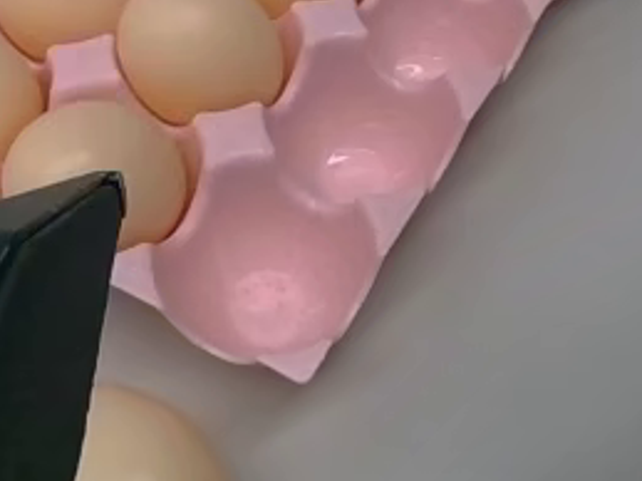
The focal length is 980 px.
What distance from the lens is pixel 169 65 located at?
0.759 feet

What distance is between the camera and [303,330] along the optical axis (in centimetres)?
22.1

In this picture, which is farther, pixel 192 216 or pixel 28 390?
pixel 192 216

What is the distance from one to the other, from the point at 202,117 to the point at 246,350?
2.21 inches

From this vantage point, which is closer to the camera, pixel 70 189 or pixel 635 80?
pixel 70 189

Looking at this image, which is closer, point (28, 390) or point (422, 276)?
point (28, 390)

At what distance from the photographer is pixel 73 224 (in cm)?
8.9

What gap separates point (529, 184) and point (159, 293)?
11.2 cm

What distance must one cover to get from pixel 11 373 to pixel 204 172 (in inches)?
6.01

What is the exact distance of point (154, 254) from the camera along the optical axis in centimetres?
21.7

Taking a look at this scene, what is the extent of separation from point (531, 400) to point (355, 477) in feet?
0.148

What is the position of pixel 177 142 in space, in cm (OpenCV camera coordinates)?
(-3.4, -2.4, 23.6)

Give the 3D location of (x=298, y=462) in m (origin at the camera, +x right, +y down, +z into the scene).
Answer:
(-0.005, 0.048, 0.216)

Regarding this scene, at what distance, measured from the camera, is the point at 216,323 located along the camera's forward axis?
222 mm

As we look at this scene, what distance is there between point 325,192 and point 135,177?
0.169 feet

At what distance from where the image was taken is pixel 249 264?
0.772ft

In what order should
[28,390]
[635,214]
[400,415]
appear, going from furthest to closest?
1. [635,214]
2. [400,415]
3. [28,390]

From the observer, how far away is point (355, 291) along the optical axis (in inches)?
8.58

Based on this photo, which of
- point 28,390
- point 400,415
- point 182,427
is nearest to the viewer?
point 28,390

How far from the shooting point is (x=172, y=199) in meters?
0.224

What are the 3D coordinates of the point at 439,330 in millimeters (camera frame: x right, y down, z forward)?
(29, 22, 238)

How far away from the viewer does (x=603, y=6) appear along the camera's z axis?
0.313m

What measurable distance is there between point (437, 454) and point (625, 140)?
11.5cm
